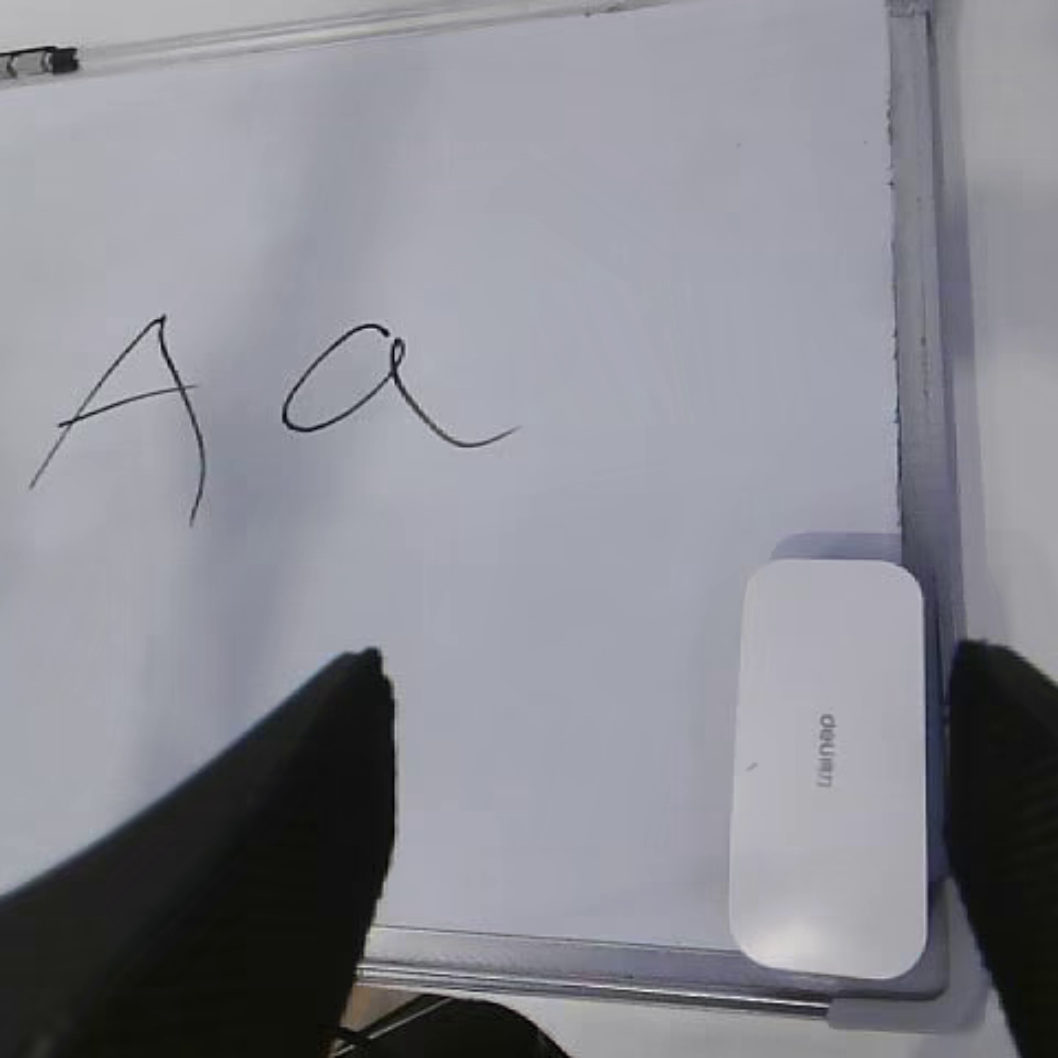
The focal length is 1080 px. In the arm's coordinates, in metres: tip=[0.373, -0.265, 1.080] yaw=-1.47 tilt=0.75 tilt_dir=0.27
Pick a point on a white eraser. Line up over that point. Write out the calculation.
White eraser: at (832, 761)
Where the gripper would land: (765, 793)
Error right in the picture ≈ 0.022 m
Error up in the picture ≈ 0.009 m
Picture right, in the arm's axes = (cos(yaw), sin(yaw)) = (cos(-1.47), sin(-1.47)) = (0.101, -0.995)
Picture up, in the arm's axes = (-sin(yaw), cos(yaw)) = (0.995, 0.101)
Move = error right × picture right + error up × picture up = 0.022 × (0.101, -0.995) + 0.009 × (0.995, 0.101) = (0.011, -0.021) m
Goal = tip + move = (0.373, -0.265) + (0.011, -0.021) = (0.384, -0.286) m
Length of the move = √(0.011² + (-0.021)²) = 0.024 m
Lined up before the move (within 0.02 m)? 0.024 ≥ 0.02, so no
